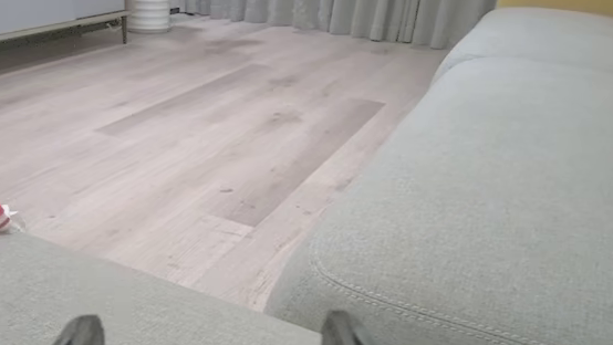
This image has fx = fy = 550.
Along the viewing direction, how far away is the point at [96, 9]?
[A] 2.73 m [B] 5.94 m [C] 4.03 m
[A]
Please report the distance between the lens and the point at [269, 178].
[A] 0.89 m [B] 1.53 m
[B]
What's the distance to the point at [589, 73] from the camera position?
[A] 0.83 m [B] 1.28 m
[B]
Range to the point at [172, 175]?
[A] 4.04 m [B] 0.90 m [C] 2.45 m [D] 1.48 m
[D]
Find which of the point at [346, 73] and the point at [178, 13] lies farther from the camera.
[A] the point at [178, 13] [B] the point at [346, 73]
[A]
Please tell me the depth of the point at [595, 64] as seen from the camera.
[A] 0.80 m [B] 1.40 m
[B]
